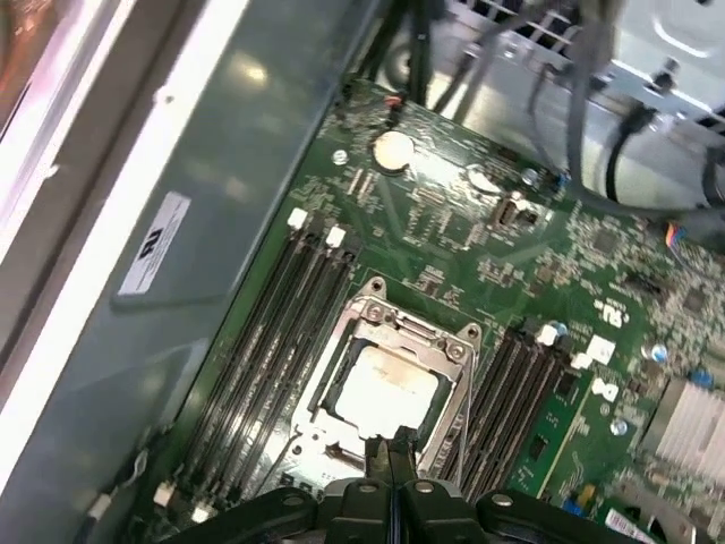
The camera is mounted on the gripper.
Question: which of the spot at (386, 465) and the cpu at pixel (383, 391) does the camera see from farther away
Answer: The cpu at pixel (383, 391) is the farther one.

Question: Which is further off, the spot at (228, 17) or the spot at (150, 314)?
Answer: My answer is the spot at (150, 314).

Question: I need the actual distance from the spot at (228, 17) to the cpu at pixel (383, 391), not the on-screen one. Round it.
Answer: I'd say 18cm.

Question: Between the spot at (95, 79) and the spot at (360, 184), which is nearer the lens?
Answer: the spot at (95, 79)

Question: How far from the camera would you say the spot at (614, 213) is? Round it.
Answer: Around 24cm.

